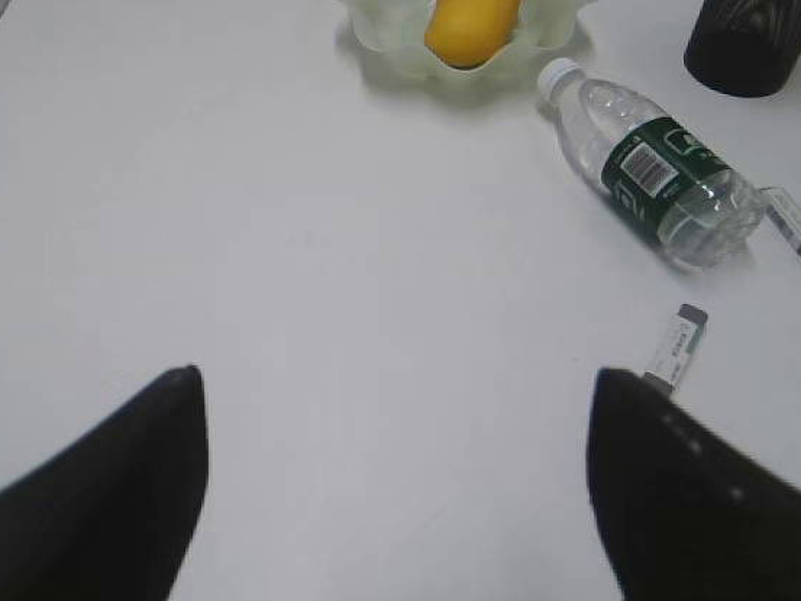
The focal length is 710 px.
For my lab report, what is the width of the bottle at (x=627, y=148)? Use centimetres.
5.7 centimetres
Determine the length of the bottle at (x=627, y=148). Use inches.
7.0 inches
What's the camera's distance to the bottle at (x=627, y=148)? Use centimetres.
44.0 centimetres
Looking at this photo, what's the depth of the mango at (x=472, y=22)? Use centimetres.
54.0 centimetres
